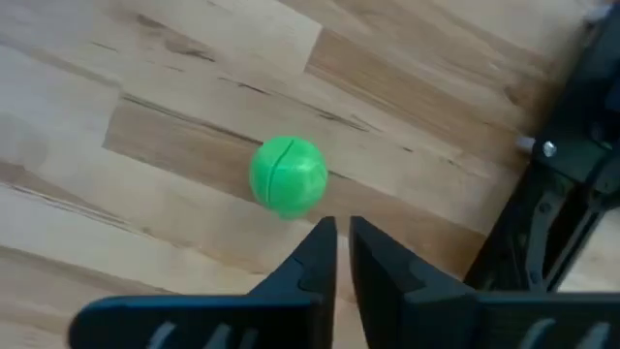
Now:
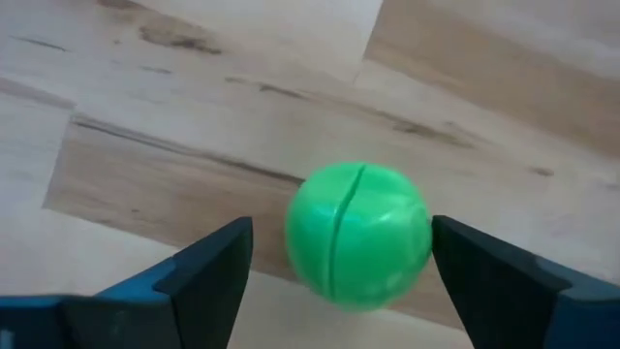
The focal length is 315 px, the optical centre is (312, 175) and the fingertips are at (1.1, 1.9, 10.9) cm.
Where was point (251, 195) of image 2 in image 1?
[229, 149]
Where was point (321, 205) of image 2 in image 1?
[267, 159]
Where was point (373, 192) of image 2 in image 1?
[294, 155]
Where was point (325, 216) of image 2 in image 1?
[268, 165]
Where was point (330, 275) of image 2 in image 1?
[269, 194]
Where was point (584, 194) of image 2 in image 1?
[433, 164]
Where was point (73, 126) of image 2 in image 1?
[121, 99]
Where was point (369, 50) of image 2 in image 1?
[308, 67]
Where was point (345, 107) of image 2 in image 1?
[290, 100]
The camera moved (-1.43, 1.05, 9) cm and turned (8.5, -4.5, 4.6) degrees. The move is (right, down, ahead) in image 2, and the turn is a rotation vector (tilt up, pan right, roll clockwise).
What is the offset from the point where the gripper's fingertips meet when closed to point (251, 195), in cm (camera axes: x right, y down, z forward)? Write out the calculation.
Match in image 1: (229, 149)
Lens distortion: small
Corrected for the turn = (229, 149) rotated by (-8.5, 4.5, -4.6) degrees = (255, 201)
Disparity in y = 201 − 195 = 6 px, too small to triangulate
Estimated depth ≈ 12.9 cm
Right of the camera = (x − centre x) × depth ÷ focal length = (251 − 312) × 12.9 ÷ 315 = -2.5 cm
Down from the camera = (y − centre y) × depth ÷ focal length = (195 − 175) × 12.9 ÷ 315 = 0.8 cm
Offset = (right, down, depth) − fingertips = (-2.5, 0.8, 12.9) − (1.1, 1.9, 10.9) = (-3.6, -1.1, 2.0) cm
Between the fingers? no
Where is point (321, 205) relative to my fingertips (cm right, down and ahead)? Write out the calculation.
Match in image 1: (267, 159)
Lens distortion: small
Corrected for the turn = (267, 159) rotated by (-8.5, 4.5, -4.6) degrees = (293, 208)
Disparity in x = 293 − 321 = -28 px
Pixels from centre = 293 − 312 = -19 px
Depth = (focal length × move right − pixels from centre × move ahead) ÷ disparity = (315 × (-1.43) − (-19) × 9) ÷ (-28) = (-450.45 − (-171)) ÷ (-28) = -279.45 ÷ (-28) = 10.0 cm
Right of the camera = (x − centre x) × depth ÷ focal length = (321 − 312) × 10.0 ÷ 315 = 0.3 cm
Down from the camera = (y − centre y) × depth ÷ focal length = (205 − 175) × 10.0 ÷ 315 = 1.0 cm
Offset = (right, down, depth) − fingertips = (0.3, 1.0, 10.0) − (1.1, 1.9, 10.9) = (-0.8, -0.9, -0.9) cm
Between the fingers? maybe
